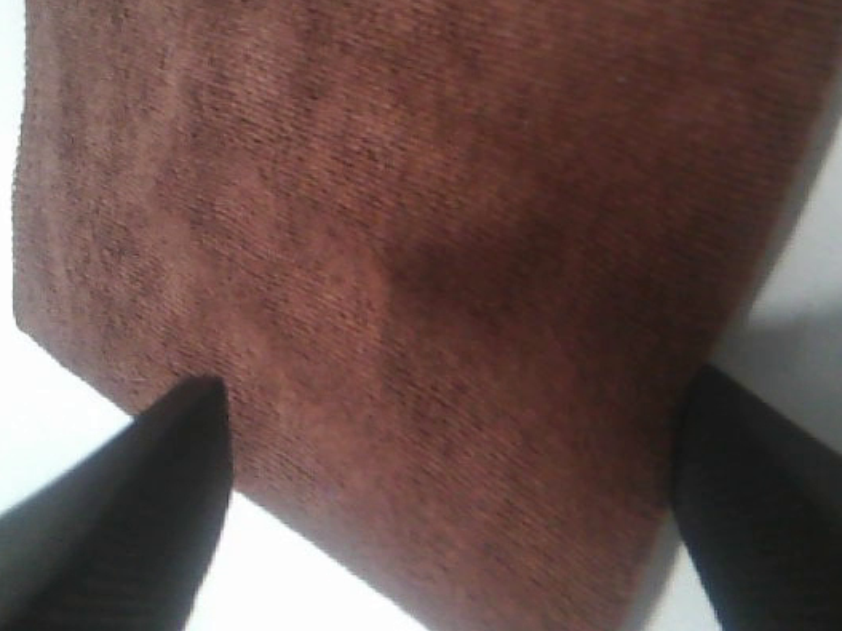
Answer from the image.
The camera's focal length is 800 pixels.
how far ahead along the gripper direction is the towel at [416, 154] 2.6 cm
